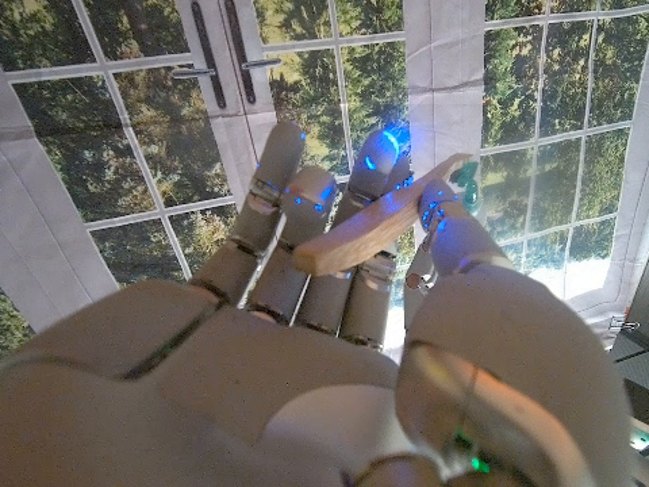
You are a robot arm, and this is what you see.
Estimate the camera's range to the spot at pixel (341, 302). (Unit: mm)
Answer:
Somewhere near 125 mm.
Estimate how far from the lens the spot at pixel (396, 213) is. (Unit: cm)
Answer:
Roughly 11.8 cm.
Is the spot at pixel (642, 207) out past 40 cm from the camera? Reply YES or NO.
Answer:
YES
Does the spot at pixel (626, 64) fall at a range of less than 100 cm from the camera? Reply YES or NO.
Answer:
YES
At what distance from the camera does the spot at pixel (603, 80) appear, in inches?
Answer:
It's about 22.5 in away.
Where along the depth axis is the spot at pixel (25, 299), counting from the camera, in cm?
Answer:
57.3 cm.
